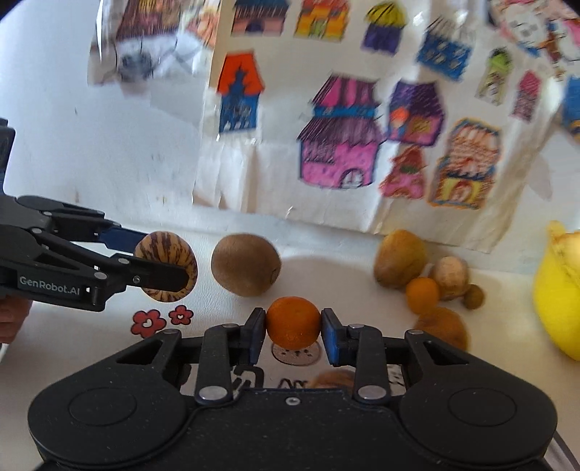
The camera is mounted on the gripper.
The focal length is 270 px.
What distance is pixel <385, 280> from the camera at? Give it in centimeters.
About 25.8 centimeters
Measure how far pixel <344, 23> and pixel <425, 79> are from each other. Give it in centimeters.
About 8.7 centimeters
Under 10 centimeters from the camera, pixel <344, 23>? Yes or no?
No
